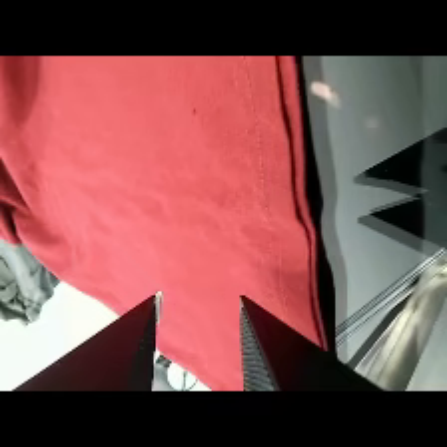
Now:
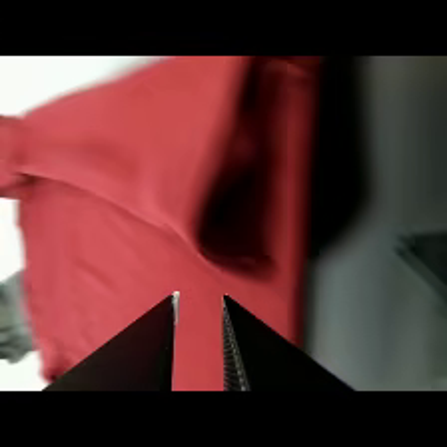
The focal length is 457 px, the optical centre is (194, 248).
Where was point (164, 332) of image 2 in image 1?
on the gripper
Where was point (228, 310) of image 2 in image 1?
on the gripper
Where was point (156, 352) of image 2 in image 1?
on the gripper
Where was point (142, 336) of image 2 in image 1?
on the gripper
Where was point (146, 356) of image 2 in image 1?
on the gripper
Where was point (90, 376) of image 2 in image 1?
on the gripper
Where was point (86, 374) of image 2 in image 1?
on the gripper
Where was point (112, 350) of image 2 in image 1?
on the gripper
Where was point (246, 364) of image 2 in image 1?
on the gripper
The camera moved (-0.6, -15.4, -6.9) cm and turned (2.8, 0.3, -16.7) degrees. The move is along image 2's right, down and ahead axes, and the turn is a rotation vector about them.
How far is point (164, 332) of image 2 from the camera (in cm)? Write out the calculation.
Match in image 1: it moves with the camera, so can't triangulate
Estimated depth ≈ 16.5 cm
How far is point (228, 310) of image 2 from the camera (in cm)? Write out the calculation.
Match in image 1: it moves with the camera, so can't triangulate
Estimated depth ≈ 18.0 cm
